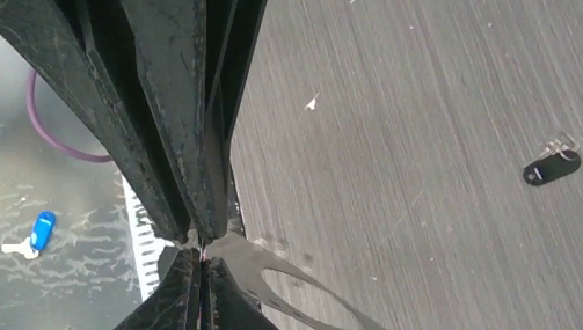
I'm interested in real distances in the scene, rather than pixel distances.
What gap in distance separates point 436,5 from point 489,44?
0.221ft

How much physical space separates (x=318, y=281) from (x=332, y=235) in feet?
0.160

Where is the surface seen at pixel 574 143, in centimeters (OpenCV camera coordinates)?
(25.6, -1.9, 50.6)

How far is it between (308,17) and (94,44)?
49.3 cm

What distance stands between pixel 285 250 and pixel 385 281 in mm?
102

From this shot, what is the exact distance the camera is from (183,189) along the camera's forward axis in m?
0.133

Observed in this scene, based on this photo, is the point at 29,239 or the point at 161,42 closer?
the point at 161,42

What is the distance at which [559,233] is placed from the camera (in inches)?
19.33

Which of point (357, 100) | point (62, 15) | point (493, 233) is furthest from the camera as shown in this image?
point (357, 100)

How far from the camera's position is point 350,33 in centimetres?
56.2

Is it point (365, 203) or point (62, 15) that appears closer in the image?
point (62, 15)

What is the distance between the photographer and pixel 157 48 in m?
0.103

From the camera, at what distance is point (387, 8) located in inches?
22.12

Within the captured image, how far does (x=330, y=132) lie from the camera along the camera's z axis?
1.772 feet

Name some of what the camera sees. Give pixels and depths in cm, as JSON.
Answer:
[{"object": "black-headed key", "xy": [551, 167], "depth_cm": 50.4}]

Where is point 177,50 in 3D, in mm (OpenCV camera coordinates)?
(-24, -24, 104)

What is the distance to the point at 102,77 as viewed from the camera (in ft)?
0.350

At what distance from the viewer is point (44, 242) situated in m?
0.551
